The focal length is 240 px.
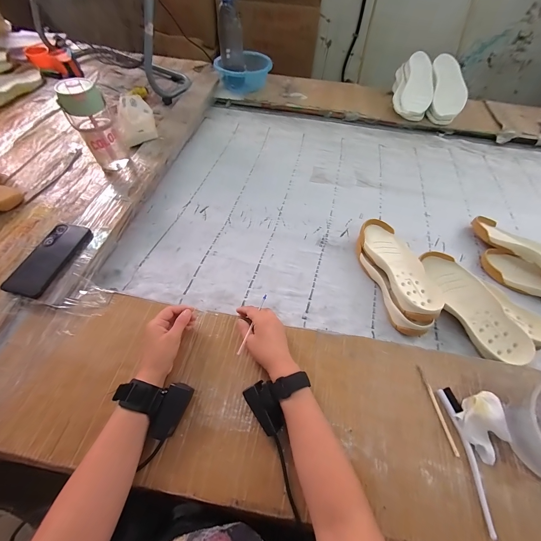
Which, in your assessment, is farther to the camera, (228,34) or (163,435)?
(228,34)

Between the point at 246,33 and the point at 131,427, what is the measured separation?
2155 millimetres

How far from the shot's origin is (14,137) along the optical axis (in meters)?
0.726

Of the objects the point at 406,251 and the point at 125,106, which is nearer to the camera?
the point at 406,251

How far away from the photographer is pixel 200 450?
35.1cm

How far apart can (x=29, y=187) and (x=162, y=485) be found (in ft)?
2.394

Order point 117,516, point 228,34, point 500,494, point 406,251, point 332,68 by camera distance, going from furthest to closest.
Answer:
point 332,68 > point 228,34 > point 406,251 > point 500,494 > point 117,516

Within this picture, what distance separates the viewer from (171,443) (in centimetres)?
35.4

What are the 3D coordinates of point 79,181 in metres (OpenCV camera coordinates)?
(-0.498, -0.231, 0.638)

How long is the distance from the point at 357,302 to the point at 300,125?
71.8 cm

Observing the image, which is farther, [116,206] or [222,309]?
[116,206]

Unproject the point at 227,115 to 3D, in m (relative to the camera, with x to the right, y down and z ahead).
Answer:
(-0.162, -0.581, 0.919)

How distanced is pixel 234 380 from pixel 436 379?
336 mm

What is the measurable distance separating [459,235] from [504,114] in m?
0.707

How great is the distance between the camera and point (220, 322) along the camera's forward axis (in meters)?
0.454

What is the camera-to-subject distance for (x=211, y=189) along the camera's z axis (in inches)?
27.93

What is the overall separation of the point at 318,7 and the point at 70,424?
7.424 ft

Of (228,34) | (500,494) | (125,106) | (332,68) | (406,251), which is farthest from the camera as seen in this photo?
(332,68)

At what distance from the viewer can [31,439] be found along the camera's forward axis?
0.353m

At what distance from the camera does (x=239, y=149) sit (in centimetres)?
81.3

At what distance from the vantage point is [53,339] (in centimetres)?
42.4

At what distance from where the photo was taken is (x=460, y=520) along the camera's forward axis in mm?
315

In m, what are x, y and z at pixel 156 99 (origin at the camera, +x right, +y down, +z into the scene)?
(-0.415, -0.622, 0.888)
